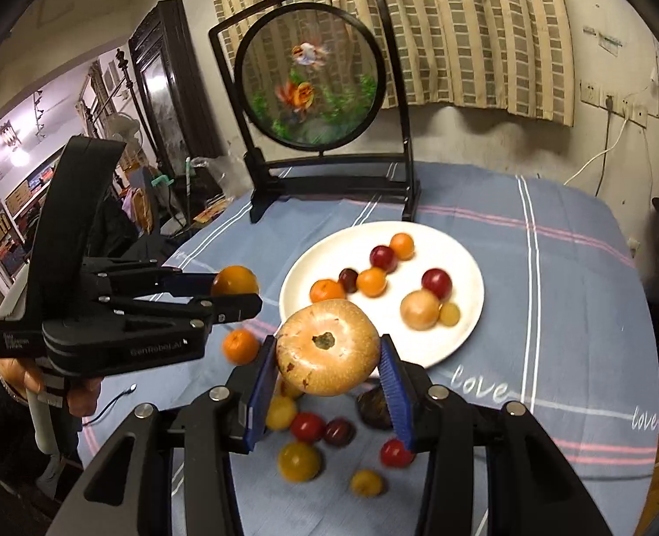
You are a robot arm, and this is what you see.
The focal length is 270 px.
The distance between the camera and point [379, 319] comes out to 31.8 centimeters.
Comparing point [512, 106] and point [477, 380], the more distant object is point [512, 106].
In this photo, of point [405, 310] and point [177, 151], the one closer to the camera is point [405, 310].
The nearer to the camera, of point [236, 224] and point [473, 117], is point [236, 224].
The distance from point [379, 319] to point [236, 224] is 41.5 centimeters.
